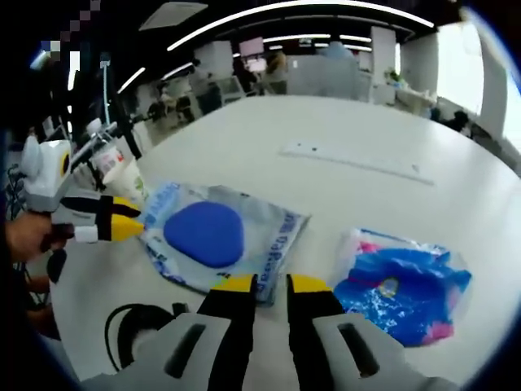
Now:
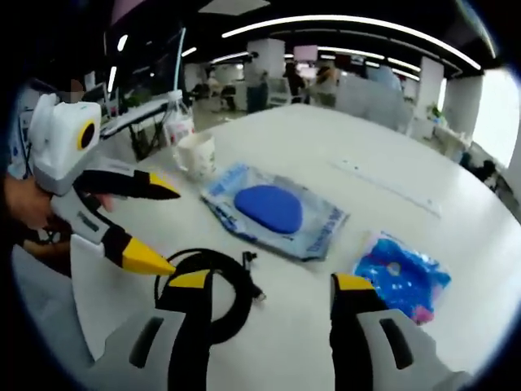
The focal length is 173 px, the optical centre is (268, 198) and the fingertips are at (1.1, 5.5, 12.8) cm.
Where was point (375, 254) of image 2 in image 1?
[359, 271]
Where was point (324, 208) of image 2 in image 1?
[272, 217]
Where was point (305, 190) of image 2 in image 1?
[245, 196]
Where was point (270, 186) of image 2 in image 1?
[203, 202]
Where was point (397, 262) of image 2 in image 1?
[393, 277]
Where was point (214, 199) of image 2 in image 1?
[145, 234]
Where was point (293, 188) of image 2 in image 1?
[230, 198]
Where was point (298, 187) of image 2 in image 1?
[236, 195]
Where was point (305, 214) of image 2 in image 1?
[247, 232]
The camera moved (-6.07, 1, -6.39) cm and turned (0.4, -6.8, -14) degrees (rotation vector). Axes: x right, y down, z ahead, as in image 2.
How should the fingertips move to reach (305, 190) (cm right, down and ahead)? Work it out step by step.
Same point in image 1: (245, 196)
Lens distortion: small
Corrected for the turn = (245, 196) rotated by (-0.4, 6.8, 14) degrees = (266, 194)
Disparity in x = 266 − 305 = -39 px
Pixels from centre = 266 − 268 = -2 px
Depth = (focal length × move right − pixels from centre × move ahead) ÷ disparity = (173 × (-6.07) − (-2) × (-6.39)) ÷ (-39) = (-1050.11 − 12.78) ÷ (-39) = -1062.89 ÷ (-39) = 27.3 cm
Right of the camera ≈ 6.0 cm
Down from the camera ≈ -1.3 cm
From the fingertips = (right, down, depth) − fingertips = (6.0, -1.3, 27.3) − (1.1, 5.5, 12.8) = (4.9, -6.8, 14.5) cm
Between the fingers? no
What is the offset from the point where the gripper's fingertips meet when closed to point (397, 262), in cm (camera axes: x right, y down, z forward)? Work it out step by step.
Same point in image 1: (393, 277)
Lens distortion: too large to triangulate
Depth ≈ 15.1 cm
Right of the camera ≈ 15.3 cm
Down from the camera ≈ 7.6 cm
From the fingertips = (right, down, depth) − fingertips = (15.3, 7.6, 15.1) − (1.1, 5.5, 12.8) = (14.2, 2.1, 2.3) cm
Between the fingers? no
